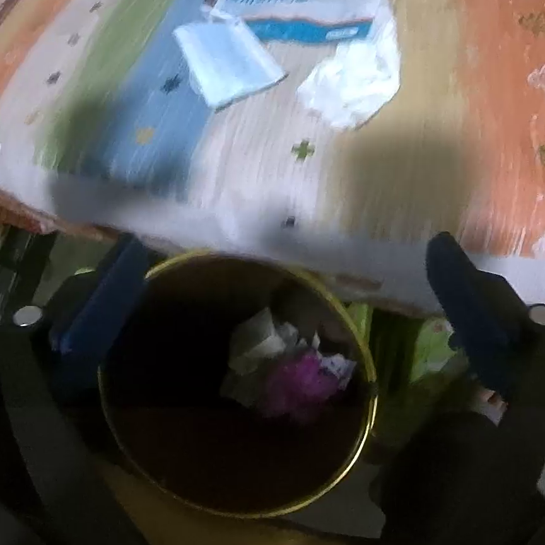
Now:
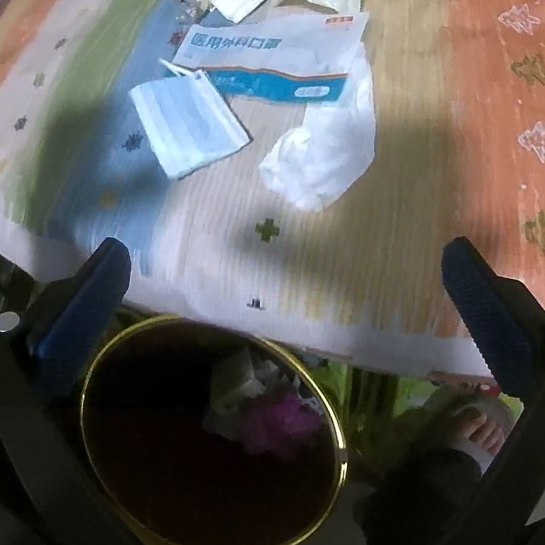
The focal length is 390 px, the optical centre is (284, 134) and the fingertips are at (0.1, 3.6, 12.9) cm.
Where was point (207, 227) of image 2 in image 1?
[245, 150]
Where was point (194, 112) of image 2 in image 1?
[233, 51]
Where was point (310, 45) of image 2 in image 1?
out of view
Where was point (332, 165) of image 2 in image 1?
[362, 91]
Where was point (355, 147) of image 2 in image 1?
[383, 77]
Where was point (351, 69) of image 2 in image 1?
[376, 14]
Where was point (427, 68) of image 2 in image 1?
[444, 20]
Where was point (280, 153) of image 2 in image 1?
[315, 80]
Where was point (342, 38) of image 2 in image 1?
out of view
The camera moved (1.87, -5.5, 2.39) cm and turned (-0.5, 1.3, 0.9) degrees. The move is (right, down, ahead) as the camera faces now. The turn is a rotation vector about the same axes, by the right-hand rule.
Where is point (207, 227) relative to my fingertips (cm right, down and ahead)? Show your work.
Match in image 1: (245, 150)
Lens distortion: small
With the camera's turn undone = (245, 150) rotated by (0.5, -1.3, -0.9) degrees = (236, 147)
Disparity in y = 147 - 227 = -80 px
Pixels from centre = 147 - 134 = 13 px
Depth = (focal length · move down - pixels from centre · move ahead) / disparity = (390 · (-5.5) - 13 · 2.39) / (-80) = (-2145 - 31.07) / (-80) = -2176.07 / (-80) = 27.2 cm
Right of the camera ≈ -5.6 cm
Down from the camera ≈ 6.7 cm
Offset = (right, down, depth) - fingertips = (-5.6, 6.7, 27.2) - (0.1, 3.6, 12.9) = (-5.7, 3.1, 14.3) cm
Between the fingers? no
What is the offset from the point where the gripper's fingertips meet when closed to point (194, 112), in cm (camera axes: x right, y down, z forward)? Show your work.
Match in image 1: (233, 51)
Lens distortion: small
With the camera's turn undone = (233, 51) rotated by (0.5, -1.3, -0.9) degrees = (223, 48)
Disparity in y = 48 - 112 = -64 px
Pixels from centre = 48 - 134 = -86 px
Depth = (focal length · move down - pixels from centre · move ahead) / disparity = (390 · (-5.5) - (-86) · 2.39) / (-64) = (-2145 - (-205.54)) / (-64) = -1939.46 / (-64) = 30.3 cm
Right of the camera ≈ -7.1 cm
Down from the camera ≈ -1.8 cm
Offset = (right, down, depth) - fingertips = (-7.1, -1.8, 30.3) - (0.1, 3.6, 12.9) = (-7.2, -5.4, 17.4) cm
Between the fingers? no
